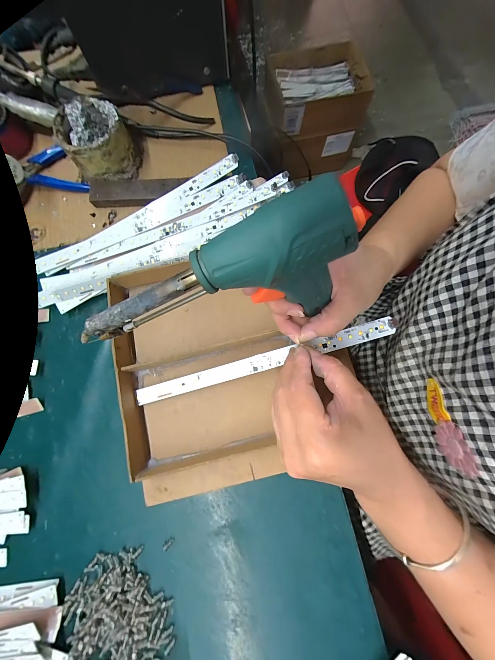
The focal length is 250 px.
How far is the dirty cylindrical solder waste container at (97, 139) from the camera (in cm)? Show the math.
Opposite edges: (74, 98), (131, 179)
True span ≈ 12.5 cm
Span in the image = √((131 - 74)² + (179 - 98)²) = 99 px
Depth = focal length × true span / span in the image = 250 × 12.5 / 99 = 31.6 cm
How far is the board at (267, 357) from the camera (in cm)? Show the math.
Opposite edges: (135, 400), (396, 324)
True span ≈ 28.8 cm
Span in the image = √((396 - 135)² + (400 - 324)²) = 272 px
Depth = focal length × true span / span in the image = 250 × 28.8 / 272 = 26.5 cm
